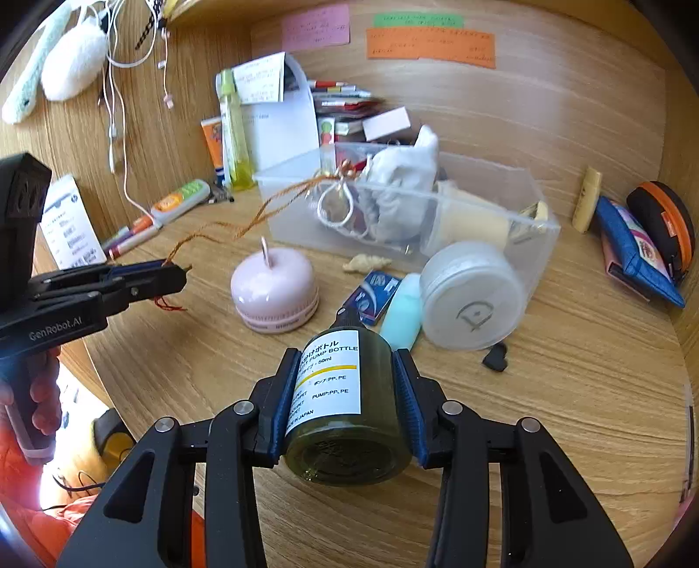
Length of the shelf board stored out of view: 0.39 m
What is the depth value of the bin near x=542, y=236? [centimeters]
Roughly 14 cm

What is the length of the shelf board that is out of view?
The shelf board is 0.39 m long.

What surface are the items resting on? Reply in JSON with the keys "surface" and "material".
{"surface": "desk or tabletop", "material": "wood or wood-look"}

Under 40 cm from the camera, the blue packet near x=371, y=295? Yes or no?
Yes

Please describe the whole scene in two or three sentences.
A black two-jawed gripper holds a dark green bottle with a white label over a cluttered wooden desk. Behind it are a clear plastic bin full of odds and ends, a round pink object, a light blue item and a clear round container, with pouches on the right. Cables and fluffy items hang on the left, where part of another black gripper device is held by a hand, and paper notes are stuck to the back panel.

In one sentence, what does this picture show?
It shows a black gripper grasping a labelled bottle in front of a cluttered wooden desk.

